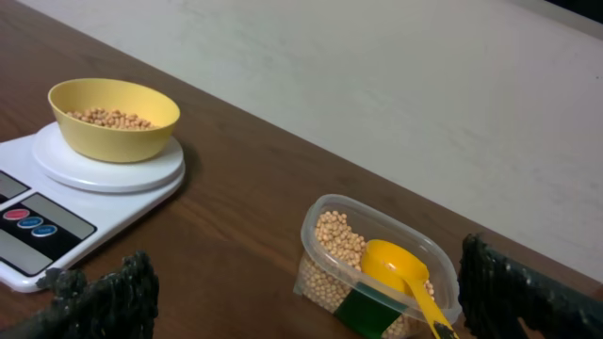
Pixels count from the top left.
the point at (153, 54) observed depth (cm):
65
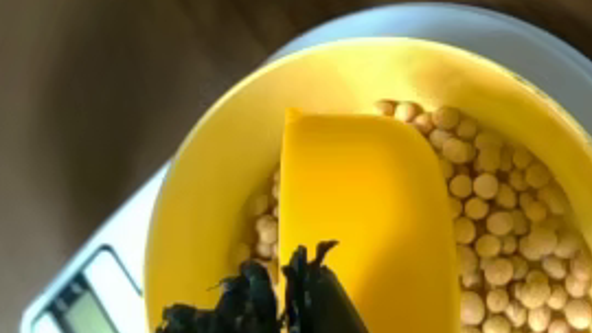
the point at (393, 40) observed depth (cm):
17
